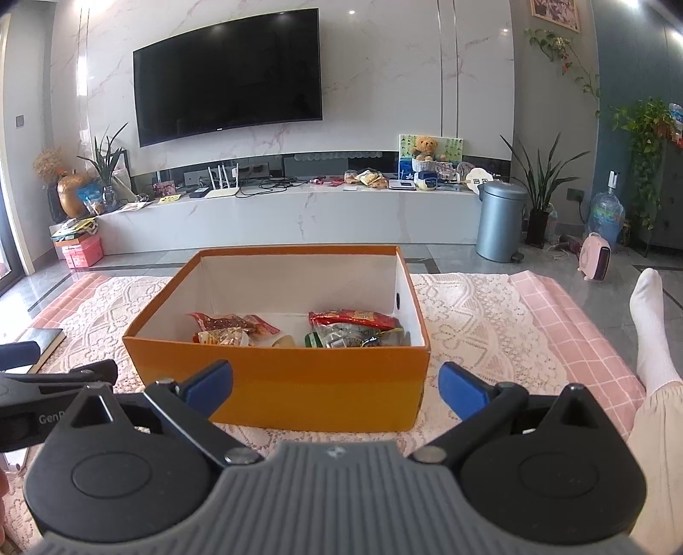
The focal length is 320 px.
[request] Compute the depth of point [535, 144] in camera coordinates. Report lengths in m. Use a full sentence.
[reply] The z-distance from the camera to point [535, 144] is 1.65 metres.
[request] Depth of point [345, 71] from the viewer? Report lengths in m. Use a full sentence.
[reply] Point [345, 71] is at a depth of 1.51 metres.
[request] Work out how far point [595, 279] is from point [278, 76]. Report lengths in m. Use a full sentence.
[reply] The segment joining point [595, 279] and point [278, 76] has a length of 2.04 metres.
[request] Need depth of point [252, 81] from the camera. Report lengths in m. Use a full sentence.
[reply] Point [252, 81] has a depth from the camera of 1.46 metres.
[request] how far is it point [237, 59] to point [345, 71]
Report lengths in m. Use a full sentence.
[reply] The distance from point [237, 59] to point [345, 71] is 0.62 metres.
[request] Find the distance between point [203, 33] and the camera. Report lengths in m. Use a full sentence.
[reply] The camera sees point [203, 33] at a depth of 1.28 metres.
